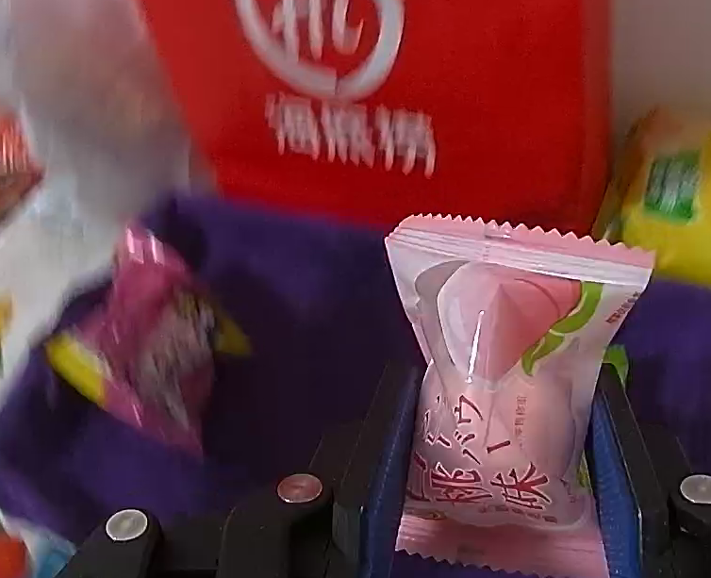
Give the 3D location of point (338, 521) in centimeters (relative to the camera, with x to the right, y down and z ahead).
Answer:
(-0.3, 3.1, 7.4)

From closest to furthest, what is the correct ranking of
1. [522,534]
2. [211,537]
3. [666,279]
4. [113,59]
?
1. [211,537]
2. [522,534]
3. [666,279]
4. [113,59]

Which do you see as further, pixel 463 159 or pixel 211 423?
pixel 211 423

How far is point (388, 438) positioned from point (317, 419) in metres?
0.188

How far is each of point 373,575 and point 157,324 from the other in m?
0.209

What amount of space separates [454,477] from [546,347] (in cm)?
2.8

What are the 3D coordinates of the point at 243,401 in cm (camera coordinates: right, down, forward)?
(-5.8, 5.6, 28.8)

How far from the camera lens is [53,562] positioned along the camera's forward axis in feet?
0.636

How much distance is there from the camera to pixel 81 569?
0.063m

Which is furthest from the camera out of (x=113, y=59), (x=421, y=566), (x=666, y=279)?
(x=113, y=59)

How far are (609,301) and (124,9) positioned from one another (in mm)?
359

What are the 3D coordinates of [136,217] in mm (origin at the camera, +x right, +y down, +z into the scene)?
(-156, -46, 386)

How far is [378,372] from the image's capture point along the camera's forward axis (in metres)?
0.279

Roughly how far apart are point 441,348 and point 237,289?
25.3 cm

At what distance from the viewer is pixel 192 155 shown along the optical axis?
37.4 cm

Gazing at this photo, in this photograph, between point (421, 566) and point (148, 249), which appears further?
point (148, 249)

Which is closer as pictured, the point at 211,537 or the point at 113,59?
the point at 211,537

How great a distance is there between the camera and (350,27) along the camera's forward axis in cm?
21.6

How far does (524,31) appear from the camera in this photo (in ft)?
0.590

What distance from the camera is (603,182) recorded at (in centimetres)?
26.4

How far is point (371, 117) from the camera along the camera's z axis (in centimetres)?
24.8

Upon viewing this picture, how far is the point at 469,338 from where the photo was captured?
95mm
